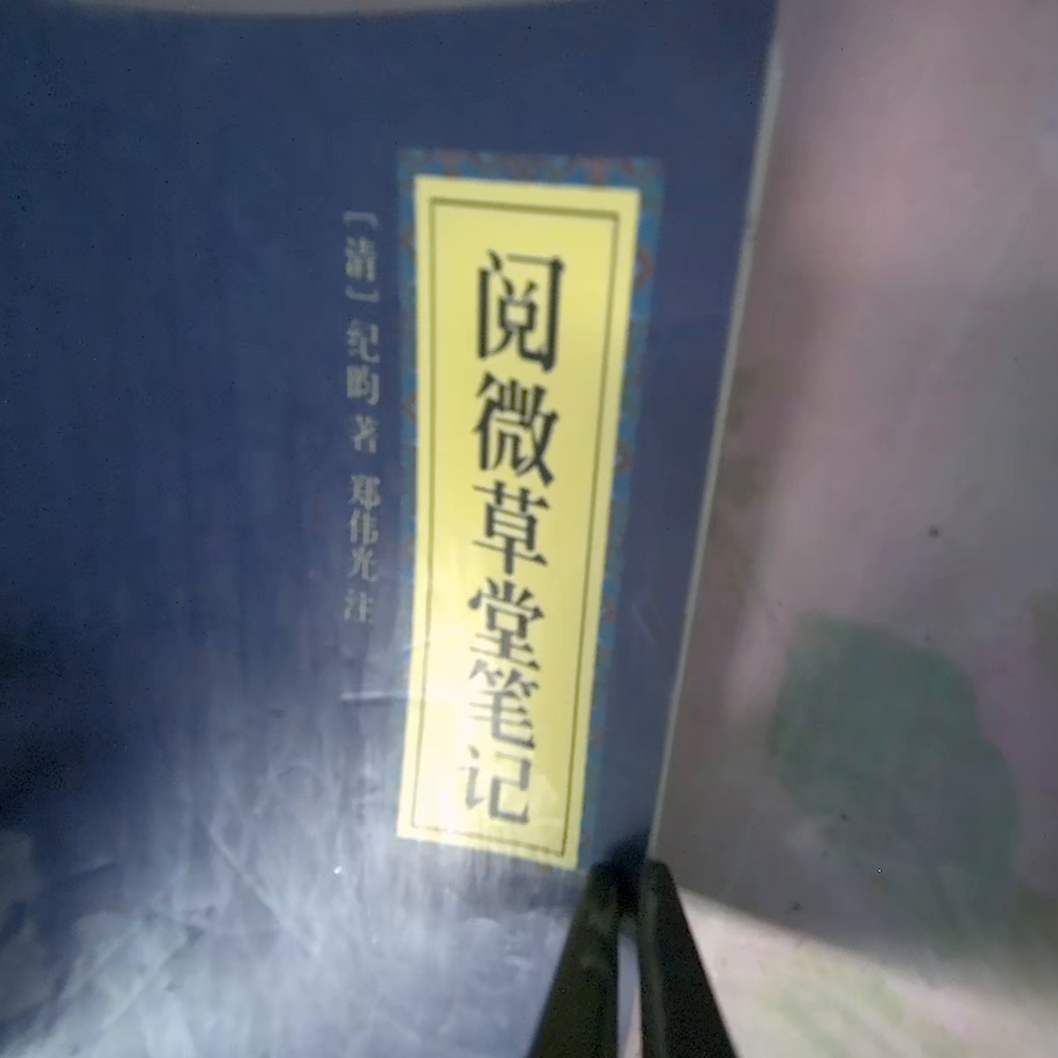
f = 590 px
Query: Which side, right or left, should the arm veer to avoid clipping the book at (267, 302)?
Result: right
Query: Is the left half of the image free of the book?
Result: no
